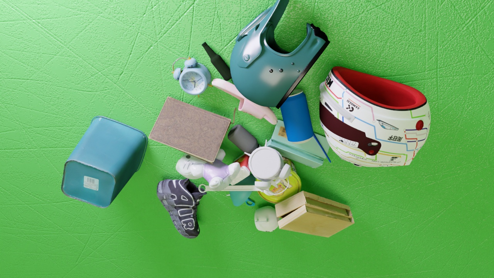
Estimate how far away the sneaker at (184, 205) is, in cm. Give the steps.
Edge pixels: (187, 178), (188, 238)
Physical size parallel to the image plane: about 21.4 cm
Size in the image = sqrt((188 - 187)^2 + (238 - 178)^2) = 60 px
Focal length: about 350 px
Distance from the camera = focal length * physical size / size in the image = 350 * 21.4 / 60 = 124.8 cm
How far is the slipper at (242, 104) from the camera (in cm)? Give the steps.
Edge pixels: (211, 81), (276, 123)
Physical size parallel to the image plane: about 22.2 cm
Size in the image = sqrt((276 - 211)^2 + (123 - 81)^2) = 77 px
Distance from the camera = focal length * physical size / size in the image = 350 * 22.2 / 77 = 100.9 cm
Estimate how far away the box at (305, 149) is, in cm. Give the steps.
Edge pixels: (270, 137), (327, 159)
Physical size parallel to the image plane: about 19.2 cm
Size in the image = sqrt((327 - 270)^2 + (159 - 137)^2) = 61 px
Distance from the camera = focal length * physical size / size in the image = 350 * 19.2 / 61 = 110.2 cm
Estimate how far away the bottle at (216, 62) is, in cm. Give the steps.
Edge pixels: (203, 42), (230, 78)
Physical size parallel to the image plane: about 12.8 cm
Size in the image = sqrt((230 - 203)^2 + (78 - 42)^2) = 45 px
Distance from the camera = focal length * physical size / size in the image = 350 * 12.8 / 45 = 99.6 cm
